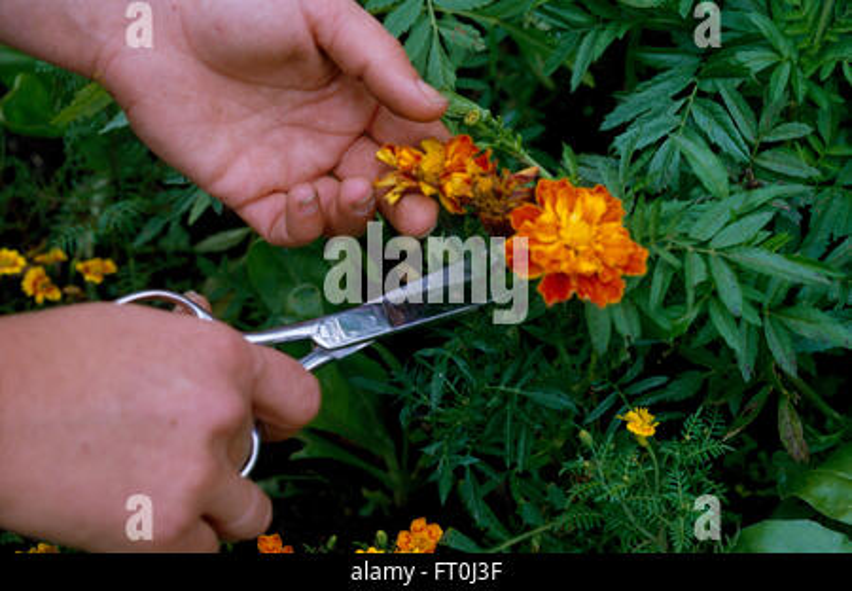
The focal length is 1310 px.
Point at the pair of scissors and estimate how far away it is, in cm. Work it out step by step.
Location: (347, 322)
Edges: (120, 304), (479, 304)
Size in the image = 479 - 120 = 359 px
Physical size: about 15.2 cm
Distance = focal length * physical size / size in the image = 1310 * 15.2 / 359 = 55.5 cm
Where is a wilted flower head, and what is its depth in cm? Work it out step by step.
Location: (457, 179)
Edges: (377, 156), (529, 199)
Size in the image = sqrt((529 - 377)^2 + (199 - 156)^2) = 158 px
Physical size: about 6.3 cm
Distance = focal length * physical size / size in the image = 1310 * 6.3 / 158 = 52.2 cm
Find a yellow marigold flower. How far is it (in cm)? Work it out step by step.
Location: (576, 243)
Edges: (527, 203), (623, 283)
Size in the image = sqrt((623 - 527)^2 + (283 - 203)^2) = 125 px
Physical size: about 4.6 cm
Distance = focal length * physical size / size in the image = 1310 * 4.6 / 125 = 48.2 cm
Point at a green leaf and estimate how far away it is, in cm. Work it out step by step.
Location: (781, 266)
Edges: (726, 252), (835, 275)
Size in the image = sqrt((835 - 726)^2 + (275 - 252)^2) = 111 px
Physical size: about 4.3 cm
Distance = focal length * physical size / size in the image = 1310 * 4.3 / 111 = 50.7 cm
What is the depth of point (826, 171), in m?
0.596
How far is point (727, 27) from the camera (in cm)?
60.0
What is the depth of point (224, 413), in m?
0.491
